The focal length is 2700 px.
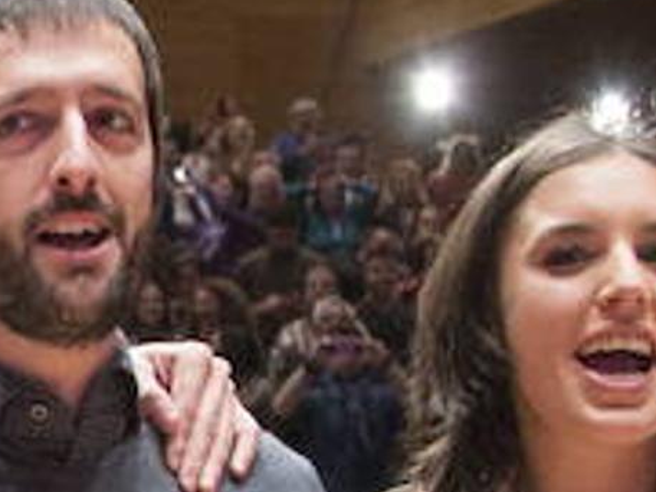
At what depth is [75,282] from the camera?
2.89 metres

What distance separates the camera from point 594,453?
3159mm

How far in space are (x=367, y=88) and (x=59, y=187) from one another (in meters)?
16.8

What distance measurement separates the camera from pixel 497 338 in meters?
3.22

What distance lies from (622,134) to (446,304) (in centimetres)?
29

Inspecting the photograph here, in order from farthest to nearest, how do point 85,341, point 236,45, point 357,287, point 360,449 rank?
point 236,45, point 357,287, point 360,449, point 85,341

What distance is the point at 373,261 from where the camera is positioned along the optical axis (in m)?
10.9

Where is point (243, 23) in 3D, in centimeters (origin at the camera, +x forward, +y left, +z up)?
(1951, 61, 161)

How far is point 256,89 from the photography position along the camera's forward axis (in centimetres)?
1952

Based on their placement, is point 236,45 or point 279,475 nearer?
point 279,475

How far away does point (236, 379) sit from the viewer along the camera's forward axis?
403 inches

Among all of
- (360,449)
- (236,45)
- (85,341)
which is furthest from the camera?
(236,45)

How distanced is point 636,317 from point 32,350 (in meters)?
0.68

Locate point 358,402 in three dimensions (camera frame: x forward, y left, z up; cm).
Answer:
(929, -10, -53)

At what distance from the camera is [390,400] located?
30.7 ft

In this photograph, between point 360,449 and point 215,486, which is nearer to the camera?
point 215,486

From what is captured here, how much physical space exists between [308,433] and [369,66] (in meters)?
10.5

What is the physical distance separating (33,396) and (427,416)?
1.90ft

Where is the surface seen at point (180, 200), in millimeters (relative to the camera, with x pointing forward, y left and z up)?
(12259, 669, 206)

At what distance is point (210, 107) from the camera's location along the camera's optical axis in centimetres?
1911

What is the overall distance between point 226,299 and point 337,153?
10.4ft

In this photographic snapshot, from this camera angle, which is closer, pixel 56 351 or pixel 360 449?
pixel 56 351

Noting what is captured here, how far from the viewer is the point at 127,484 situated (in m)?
3.01
